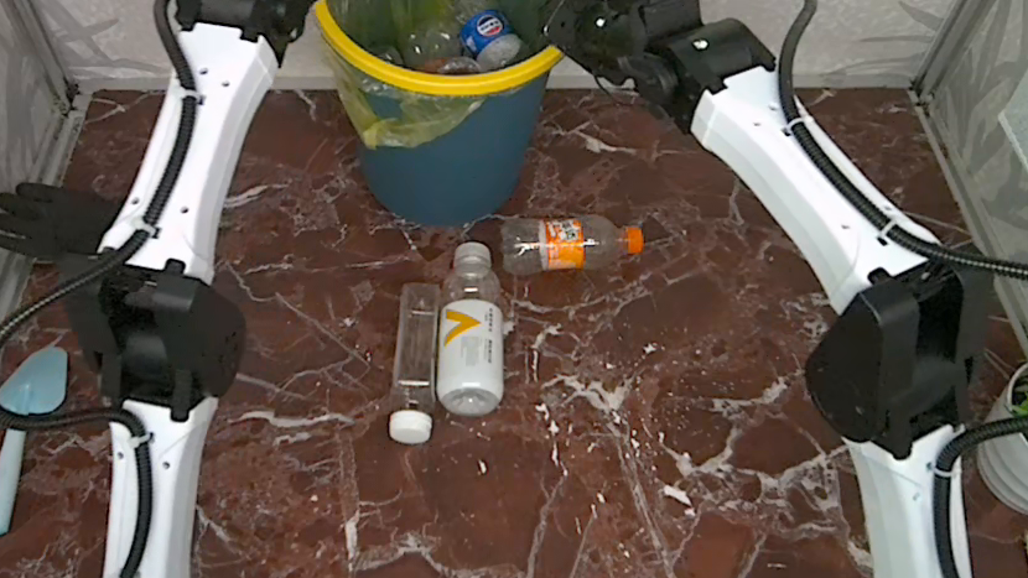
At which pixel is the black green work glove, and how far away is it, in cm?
(47, 222), 108.2 cm
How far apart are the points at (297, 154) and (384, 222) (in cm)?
16.1
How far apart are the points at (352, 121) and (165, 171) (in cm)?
34.1
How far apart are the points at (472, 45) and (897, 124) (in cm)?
61.6
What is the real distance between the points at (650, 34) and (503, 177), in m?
0.451
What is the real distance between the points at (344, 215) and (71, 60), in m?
0.462
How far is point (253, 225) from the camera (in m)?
1.096
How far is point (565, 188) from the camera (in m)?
1.136
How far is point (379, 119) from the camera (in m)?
0.931
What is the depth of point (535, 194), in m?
1.125
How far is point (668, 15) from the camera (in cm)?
71.3
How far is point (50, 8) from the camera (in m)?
1.178
